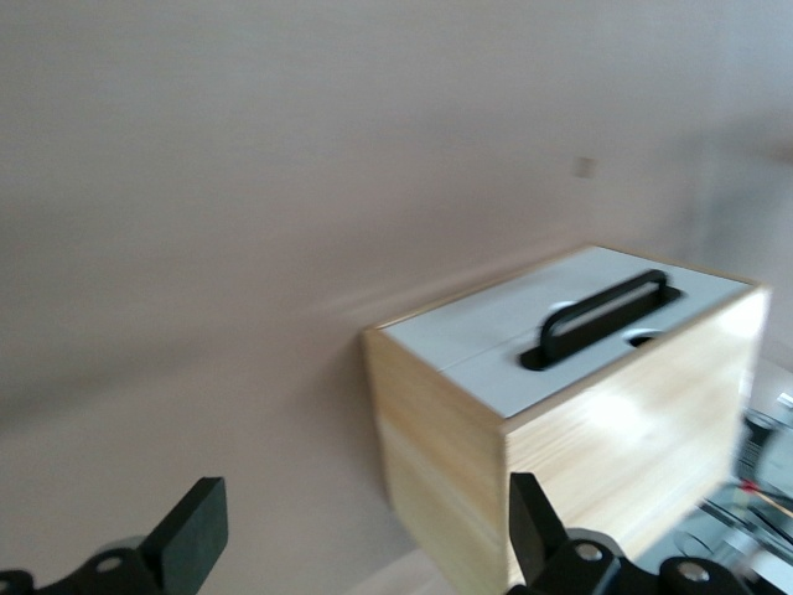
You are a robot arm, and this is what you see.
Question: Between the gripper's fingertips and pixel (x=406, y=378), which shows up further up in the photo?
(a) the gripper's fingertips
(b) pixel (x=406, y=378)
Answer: b

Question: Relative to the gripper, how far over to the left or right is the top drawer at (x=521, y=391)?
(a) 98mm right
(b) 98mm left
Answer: a

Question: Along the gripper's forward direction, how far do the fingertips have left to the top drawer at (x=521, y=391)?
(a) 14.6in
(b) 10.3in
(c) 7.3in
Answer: c

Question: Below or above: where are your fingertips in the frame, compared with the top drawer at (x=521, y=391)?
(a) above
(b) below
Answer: b

